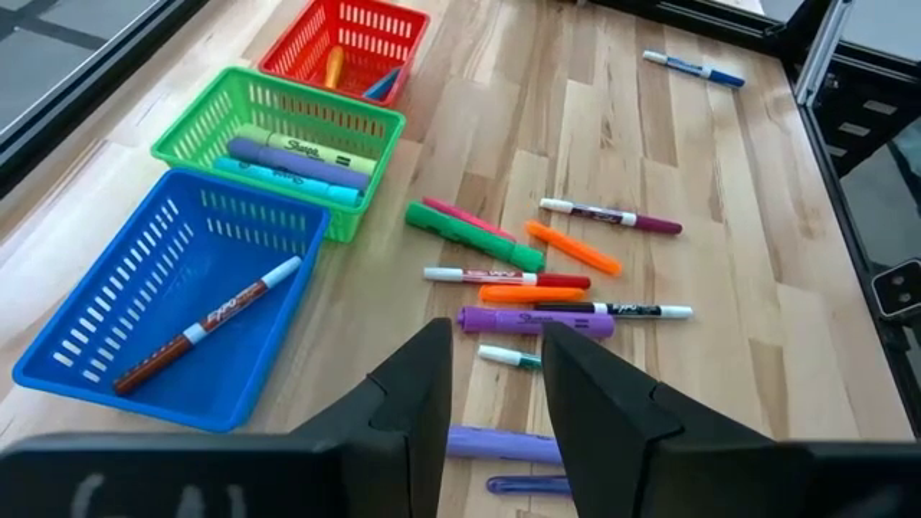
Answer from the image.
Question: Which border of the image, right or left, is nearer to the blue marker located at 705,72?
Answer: Right

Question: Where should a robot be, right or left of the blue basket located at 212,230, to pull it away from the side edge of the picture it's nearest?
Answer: Right

